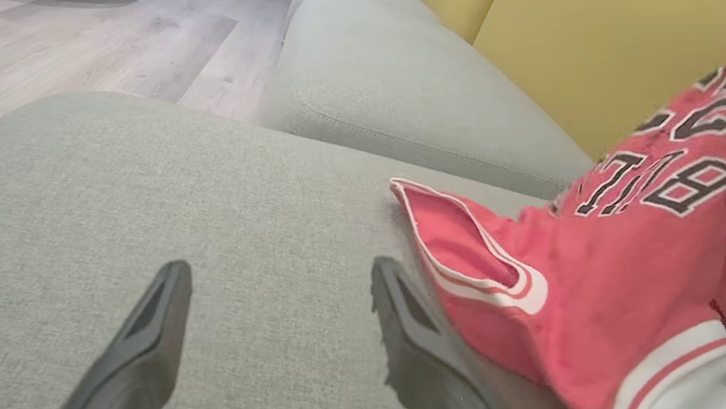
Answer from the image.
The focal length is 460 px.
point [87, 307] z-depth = 20.6 centimetres
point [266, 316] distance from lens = 24.1 centimetres
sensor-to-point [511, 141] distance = 72.4 centimetres
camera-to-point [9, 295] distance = 19.7 centimetres
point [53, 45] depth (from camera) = 120.9 centimetres
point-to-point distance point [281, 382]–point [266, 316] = 3.8 centimetres
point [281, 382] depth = 21.5 centimetres
